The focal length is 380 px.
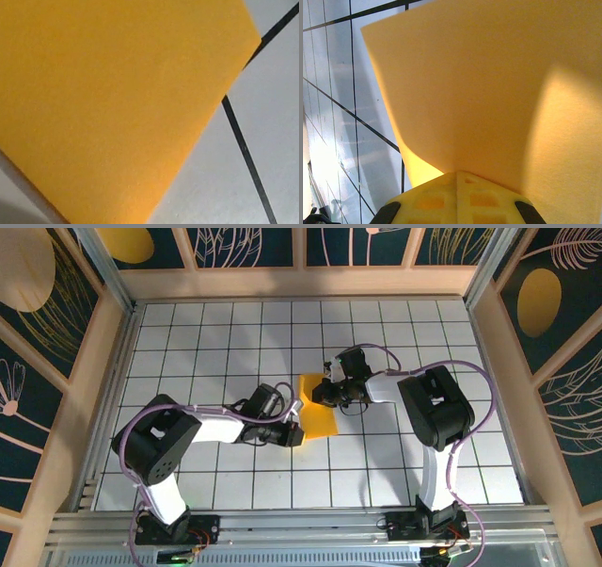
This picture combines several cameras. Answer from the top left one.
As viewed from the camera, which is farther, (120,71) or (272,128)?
(272,128)

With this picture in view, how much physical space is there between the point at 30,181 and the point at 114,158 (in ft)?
0.08

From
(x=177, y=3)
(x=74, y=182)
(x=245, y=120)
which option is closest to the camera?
(x=74, y=182)

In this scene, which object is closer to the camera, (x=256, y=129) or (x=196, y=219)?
(x=196, y=219)

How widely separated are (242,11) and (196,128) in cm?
4.8

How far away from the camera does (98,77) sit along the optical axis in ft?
0.31

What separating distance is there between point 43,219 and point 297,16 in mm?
137

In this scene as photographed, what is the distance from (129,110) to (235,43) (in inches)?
2.11

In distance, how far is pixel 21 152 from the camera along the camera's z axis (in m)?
0.08

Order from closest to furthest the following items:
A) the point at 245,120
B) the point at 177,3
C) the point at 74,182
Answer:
the point at 74,182
the point at 177,3
the point at 245,120

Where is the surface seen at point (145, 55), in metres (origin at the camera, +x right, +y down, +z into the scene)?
(-0.001, -0.016, 0.105)

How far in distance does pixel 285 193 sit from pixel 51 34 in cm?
11.6

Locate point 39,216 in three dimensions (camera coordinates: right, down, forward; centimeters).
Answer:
(-2.5, 2.4, 8.1)

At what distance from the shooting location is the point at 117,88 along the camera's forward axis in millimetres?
98

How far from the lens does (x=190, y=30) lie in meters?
0.12

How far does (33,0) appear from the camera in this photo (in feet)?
0.27

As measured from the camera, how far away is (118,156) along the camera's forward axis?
0.319 ft

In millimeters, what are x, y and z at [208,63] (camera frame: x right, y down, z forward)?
(19, -15, 124)

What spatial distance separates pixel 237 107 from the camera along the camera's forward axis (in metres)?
0.14

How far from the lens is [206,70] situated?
123 mm

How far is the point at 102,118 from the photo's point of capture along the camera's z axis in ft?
0.31

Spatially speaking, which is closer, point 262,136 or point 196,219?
point 196,219

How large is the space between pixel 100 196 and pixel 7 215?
0.081 ft
